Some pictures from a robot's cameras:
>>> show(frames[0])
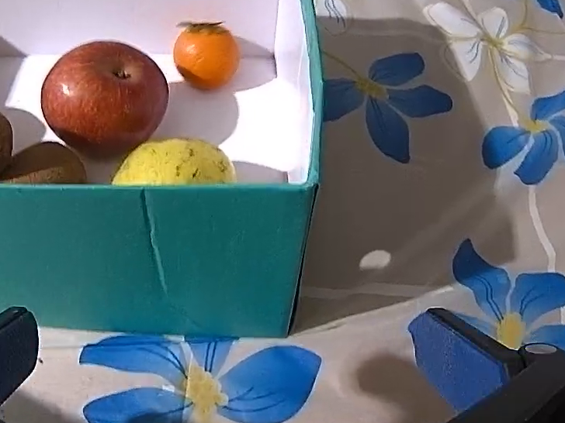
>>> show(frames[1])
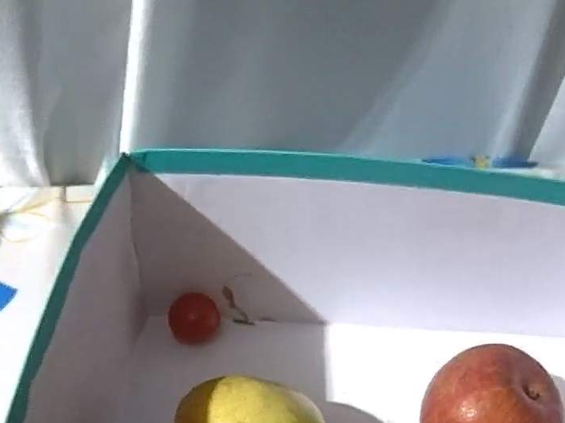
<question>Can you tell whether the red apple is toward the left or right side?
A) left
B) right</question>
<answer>B) right</answer>
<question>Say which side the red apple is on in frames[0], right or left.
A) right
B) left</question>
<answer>B) left</answer>
